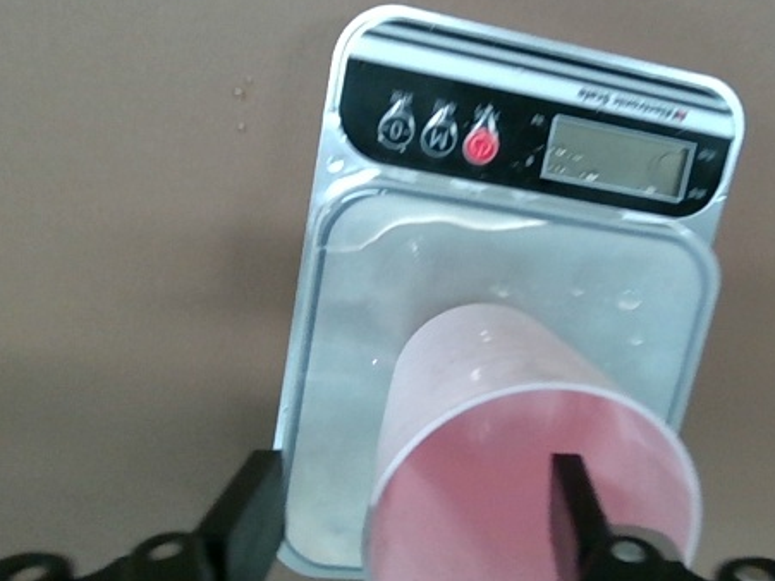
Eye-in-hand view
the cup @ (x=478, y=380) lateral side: Right.
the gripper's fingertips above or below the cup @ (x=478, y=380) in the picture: Below.
